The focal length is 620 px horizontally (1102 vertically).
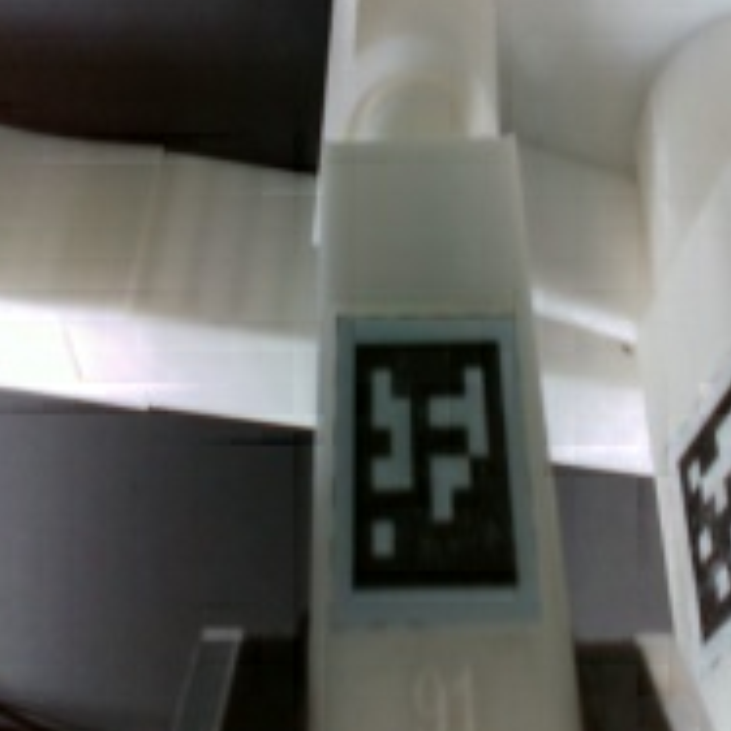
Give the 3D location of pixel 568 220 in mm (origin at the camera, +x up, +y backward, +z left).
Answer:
(18, -133, -44)

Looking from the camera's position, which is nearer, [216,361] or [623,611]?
[216,361]

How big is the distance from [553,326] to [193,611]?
20.7 cm

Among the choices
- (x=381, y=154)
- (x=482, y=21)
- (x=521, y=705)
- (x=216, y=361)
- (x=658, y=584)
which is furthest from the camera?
(x=658, y=584)

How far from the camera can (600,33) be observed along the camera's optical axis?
4.83 inches

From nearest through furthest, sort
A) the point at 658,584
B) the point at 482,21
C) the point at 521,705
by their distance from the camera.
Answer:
the point at 521,705 < the point at 482,21 < the point at 658,584

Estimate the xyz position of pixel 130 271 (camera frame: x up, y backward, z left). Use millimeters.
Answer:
(12, -139, 52)

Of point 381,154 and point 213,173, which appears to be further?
point 213,173

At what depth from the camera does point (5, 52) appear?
144mm

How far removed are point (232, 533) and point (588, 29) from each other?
18.0 cm

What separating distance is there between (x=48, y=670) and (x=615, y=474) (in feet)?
0.969

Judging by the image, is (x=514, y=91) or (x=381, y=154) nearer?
(x=381, y=154)

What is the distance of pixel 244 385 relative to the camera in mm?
143

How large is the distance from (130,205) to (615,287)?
10.9cm

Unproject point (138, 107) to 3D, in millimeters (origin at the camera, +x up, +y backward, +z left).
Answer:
(34, -148, 53)

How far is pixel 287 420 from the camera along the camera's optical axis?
14.9 cm

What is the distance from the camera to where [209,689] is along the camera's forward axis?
7.4cm

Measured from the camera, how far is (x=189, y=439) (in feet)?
0.727

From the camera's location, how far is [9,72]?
0.480ft

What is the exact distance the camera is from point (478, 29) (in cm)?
11.4

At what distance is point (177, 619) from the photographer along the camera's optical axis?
0.976 feet

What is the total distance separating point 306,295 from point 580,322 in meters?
0.059
